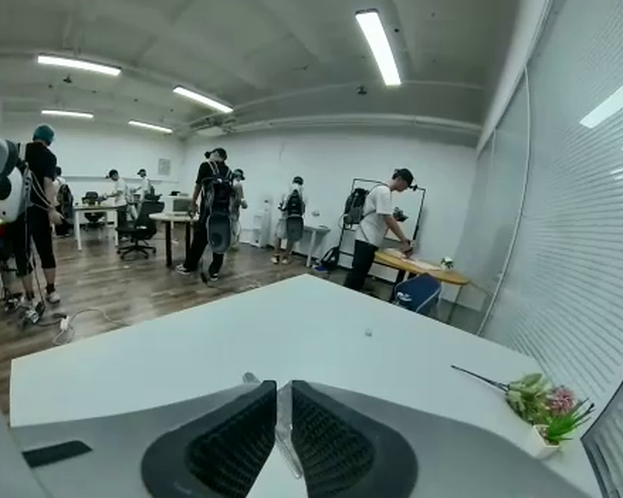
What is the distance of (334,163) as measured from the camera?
4176 millimetres

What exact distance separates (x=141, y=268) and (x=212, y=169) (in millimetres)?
1747

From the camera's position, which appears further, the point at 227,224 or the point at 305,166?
the point at 305,166

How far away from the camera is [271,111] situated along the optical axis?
4.566 metres

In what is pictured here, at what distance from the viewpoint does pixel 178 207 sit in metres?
2.727

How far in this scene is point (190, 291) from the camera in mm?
2167

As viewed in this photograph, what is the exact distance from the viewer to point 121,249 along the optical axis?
9.275ft

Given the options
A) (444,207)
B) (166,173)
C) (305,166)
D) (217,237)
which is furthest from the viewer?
(166,173)

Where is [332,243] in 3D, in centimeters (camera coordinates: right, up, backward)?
(41.9, 11.4, -424.2)

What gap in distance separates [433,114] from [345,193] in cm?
204.5

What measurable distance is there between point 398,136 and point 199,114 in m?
5.215

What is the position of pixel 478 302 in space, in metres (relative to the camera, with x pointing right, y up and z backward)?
(1.323, -0.377, -1.457)

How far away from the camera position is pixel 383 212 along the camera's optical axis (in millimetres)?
2193

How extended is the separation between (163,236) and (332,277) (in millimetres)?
3895

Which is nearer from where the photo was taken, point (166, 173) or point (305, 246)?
point (305, 246)

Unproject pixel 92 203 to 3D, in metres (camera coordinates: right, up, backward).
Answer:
(-4.477, 1.133, -3.167)

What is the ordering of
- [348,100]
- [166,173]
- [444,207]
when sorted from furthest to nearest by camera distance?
[166,173] > [348,100] > [444,207]

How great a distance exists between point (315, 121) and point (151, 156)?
201.97 inches

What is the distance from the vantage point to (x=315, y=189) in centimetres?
438.5

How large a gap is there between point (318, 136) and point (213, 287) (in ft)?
11.941

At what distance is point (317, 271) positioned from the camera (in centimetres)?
379.8

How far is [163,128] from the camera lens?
4815 millimetres

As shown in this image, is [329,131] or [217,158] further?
[329,131]
